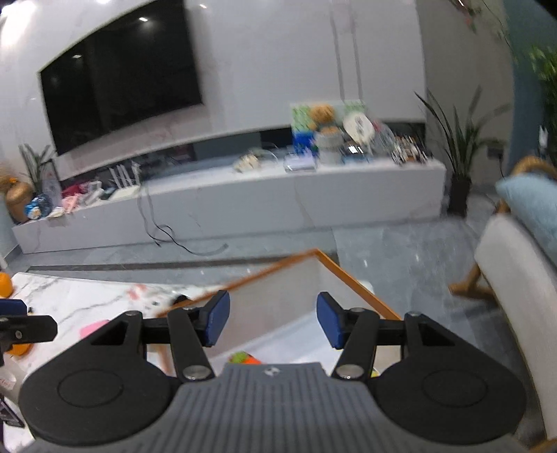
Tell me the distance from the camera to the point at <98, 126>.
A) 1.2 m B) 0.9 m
A

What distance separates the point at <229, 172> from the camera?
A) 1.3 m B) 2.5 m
A

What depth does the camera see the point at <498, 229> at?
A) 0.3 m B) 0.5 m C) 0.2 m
B

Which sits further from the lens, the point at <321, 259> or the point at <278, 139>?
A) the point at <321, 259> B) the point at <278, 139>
B

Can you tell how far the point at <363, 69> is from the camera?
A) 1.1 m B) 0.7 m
A

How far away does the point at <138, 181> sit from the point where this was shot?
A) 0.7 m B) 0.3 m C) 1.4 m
C

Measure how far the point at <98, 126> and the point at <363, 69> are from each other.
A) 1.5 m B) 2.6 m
A

